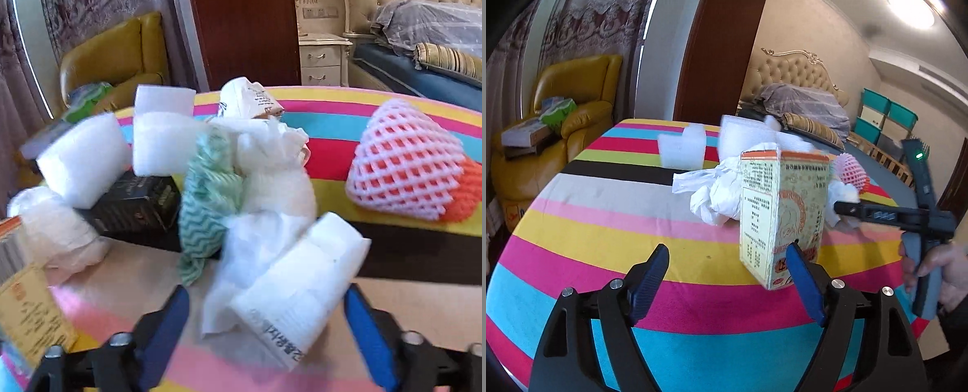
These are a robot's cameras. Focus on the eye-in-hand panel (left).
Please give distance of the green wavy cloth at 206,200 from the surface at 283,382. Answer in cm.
10.4 cm

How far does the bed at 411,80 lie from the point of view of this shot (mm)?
891 mm

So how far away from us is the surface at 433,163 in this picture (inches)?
4.5 in

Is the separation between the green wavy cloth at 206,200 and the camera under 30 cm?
yes

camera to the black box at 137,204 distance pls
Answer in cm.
17.2 cm

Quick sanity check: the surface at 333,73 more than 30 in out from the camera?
yes

